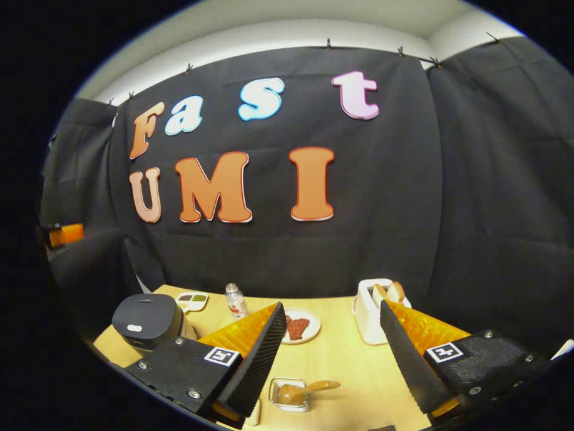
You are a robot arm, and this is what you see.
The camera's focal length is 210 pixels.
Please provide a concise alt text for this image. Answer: Fisheye view of a robotic gripper above a table of kitchen items, with the words "Fast UMI" on a black backdrop.
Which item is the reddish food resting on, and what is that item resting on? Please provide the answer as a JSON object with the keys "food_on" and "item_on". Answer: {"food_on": "white plate", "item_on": "wooden table"}
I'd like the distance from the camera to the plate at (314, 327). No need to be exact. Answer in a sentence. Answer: The range from the camera to the plate at (314, 327) is 57 centimetres.
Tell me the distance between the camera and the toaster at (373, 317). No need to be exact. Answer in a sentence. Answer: The image puts the toaster at (373, 317) at a depth of 40 centimetres.
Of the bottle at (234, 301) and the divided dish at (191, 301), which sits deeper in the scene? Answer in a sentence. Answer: In terms of distance to the camera, between the bottle at (234, 301) and the divided dish at (191, 301) the larger belongs to the divided dish.
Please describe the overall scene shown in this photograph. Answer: A fisheye view shows a two-jawed gripper with black and orange fingers reaching over a light wooden table that holds food and kitchen items. Behind the table hangs a black cloth backdrop decorated with large colourful letters. A strip of pale wall is visible above the cloth.
